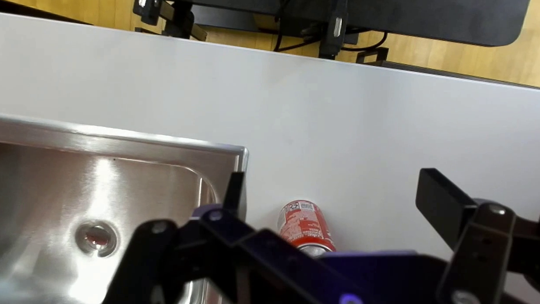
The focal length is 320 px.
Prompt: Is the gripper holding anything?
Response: No, the gripper's jaws are open with nothing between them.

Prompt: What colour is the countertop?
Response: Light grey or white.

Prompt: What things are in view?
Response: A can, a metal sink, a countertop, black equipment with cables, a wooden floor and the gripper.

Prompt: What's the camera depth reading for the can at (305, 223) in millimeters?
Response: 313

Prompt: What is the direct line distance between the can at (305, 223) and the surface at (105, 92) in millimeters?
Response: 277

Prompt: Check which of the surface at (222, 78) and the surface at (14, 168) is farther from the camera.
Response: surface at (14, 168)

